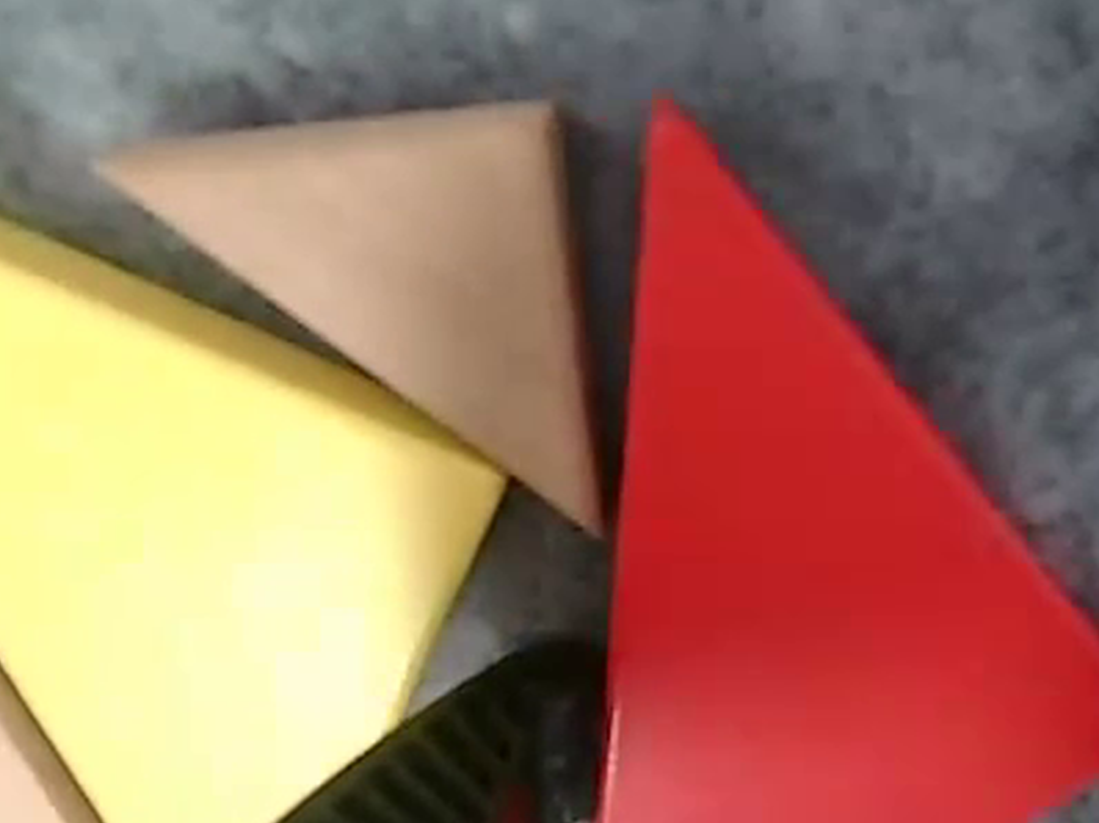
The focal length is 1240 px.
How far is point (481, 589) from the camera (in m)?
0.117
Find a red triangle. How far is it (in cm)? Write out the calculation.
Pixel: (796, 586)
Edges: (612, 592), (1095, 624)
Size in pixels = √((1095 - 612)² + (624 - 592)²) = 484 px
Real size ≈ 4.3 cm
Distance from the camera = focal length · real size / size in pixels = 1240 · 4.3 / 484 = 11.0 cm
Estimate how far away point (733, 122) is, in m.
0.100
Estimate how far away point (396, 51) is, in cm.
9.9
